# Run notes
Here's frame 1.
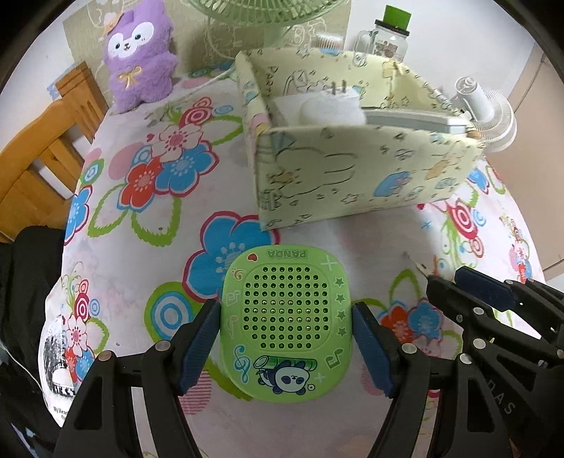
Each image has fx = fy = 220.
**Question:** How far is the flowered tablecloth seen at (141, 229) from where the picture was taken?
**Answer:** The estimated depth of the flowered tablecloth seen at (141, 229) from the camera is 17.2 centimetres.

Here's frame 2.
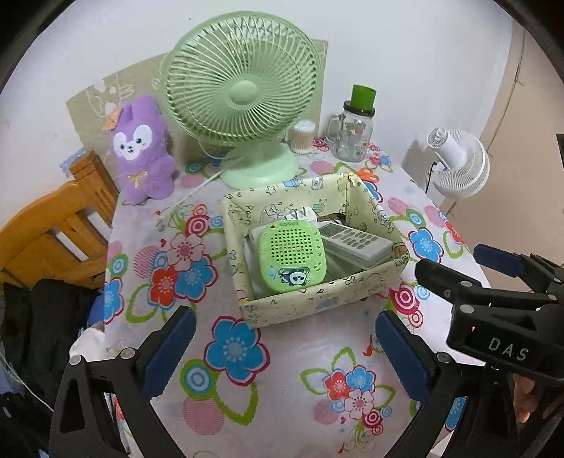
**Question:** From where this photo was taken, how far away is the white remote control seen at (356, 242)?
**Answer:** The estimated depth of the white remote control seen at (356, 242) from the camera is 24.6 centimetres.

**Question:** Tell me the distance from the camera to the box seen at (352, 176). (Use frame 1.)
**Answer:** The box seen at (352, 176) appears at a camera distance of 12.3 centimetres.

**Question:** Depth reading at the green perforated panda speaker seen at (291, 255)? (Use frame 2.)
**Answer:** The green perforated panda speaker seen at (291, 255) is at a depth of 24.3 centimetres.

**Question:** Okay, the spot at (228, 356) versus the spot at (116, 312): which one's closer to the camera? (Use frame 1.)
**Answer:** Comparing the spot at (228, 356) with the spot at (116, 312), the nearer to the camera is the spot at (228, 356).

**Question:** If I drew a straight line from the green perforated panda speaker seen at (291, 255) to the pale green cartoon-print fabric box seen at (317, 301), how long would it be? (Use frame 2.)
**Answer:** The distance from the green perforated panda speaker seen at (291, 255) to the pale green cartoon-print fabric box seen at (317, 301) is 5.9 centimetres.

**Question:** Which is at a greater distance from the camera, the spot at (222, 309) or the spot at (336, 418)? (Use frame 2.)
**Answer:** Between the spot at (222, 309) and the spot at (336, 418), the one lying at greater depth is the spot at (222, 309).

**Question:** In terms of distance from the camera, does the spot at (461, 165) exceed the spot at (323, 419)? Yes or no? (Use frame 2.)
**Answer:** Yes.

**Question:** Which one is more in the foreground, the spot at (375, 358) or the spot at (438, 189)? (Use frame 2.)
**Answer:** Out of the spot at (375, 358) and the spot at (438, 189), closest to the camera is the spot at (375, 358).

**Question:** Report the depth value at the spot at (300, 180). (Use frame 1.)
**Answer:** The spot at (300, 180) is at a depth of 11.9 centimetres.

